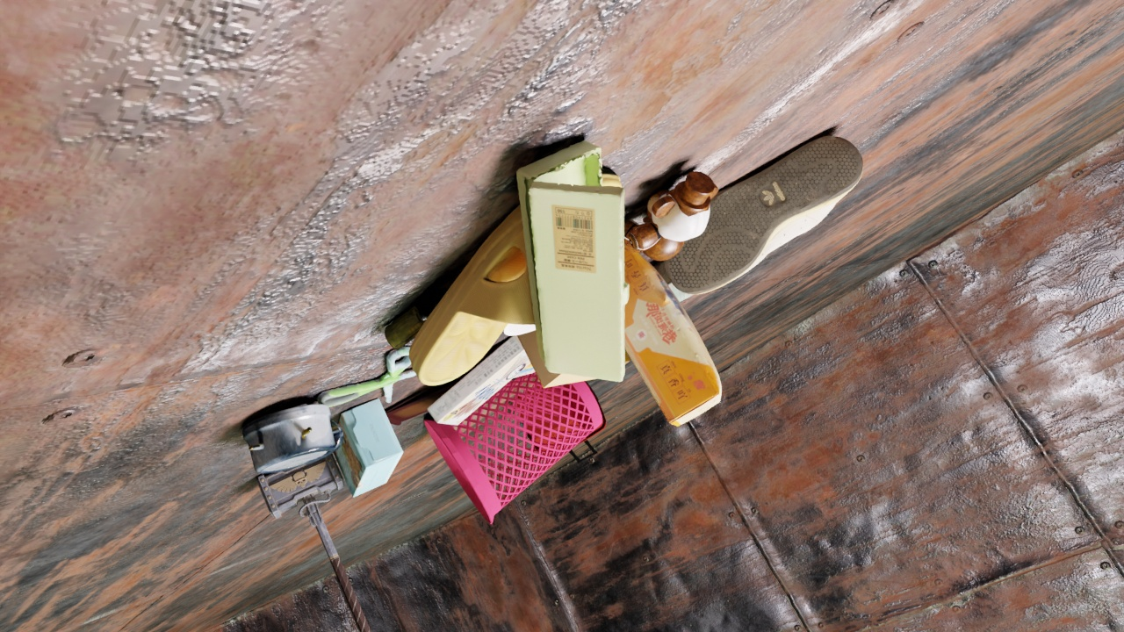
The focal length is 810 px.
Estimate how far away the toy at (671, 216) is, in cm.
77.5
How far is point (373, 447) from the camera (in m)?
0.99
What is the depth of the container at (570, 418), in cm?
148.3
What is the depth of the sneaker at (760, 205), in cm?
91.2
